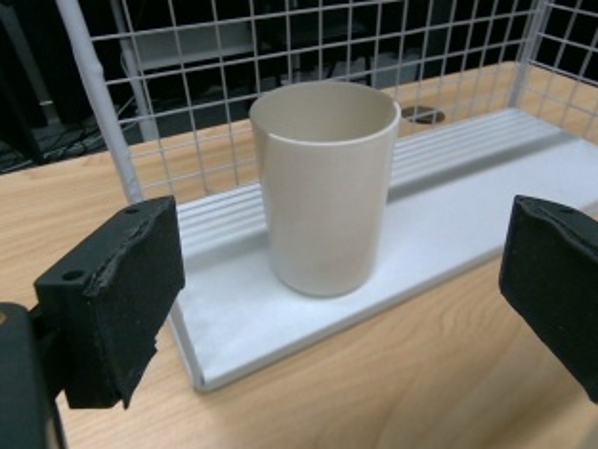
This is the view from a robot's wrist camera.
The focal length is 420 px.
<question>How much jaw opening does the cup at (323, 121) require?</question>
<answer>6.1 cm</answer>
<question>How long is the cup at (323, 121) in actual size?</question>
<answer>11.7 cm</answer>
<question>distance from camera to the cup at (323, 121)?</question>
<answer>23.5 cm</answer>
